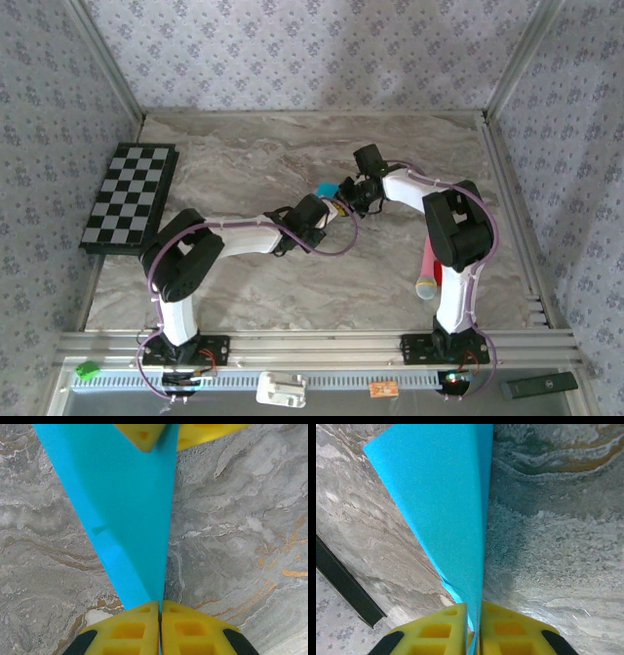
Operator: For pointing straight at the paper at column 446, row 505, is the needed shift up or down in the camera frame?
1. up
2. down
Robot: 1.
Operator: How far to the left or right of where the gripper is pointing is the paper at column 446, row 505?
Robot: 0.014 m to the left
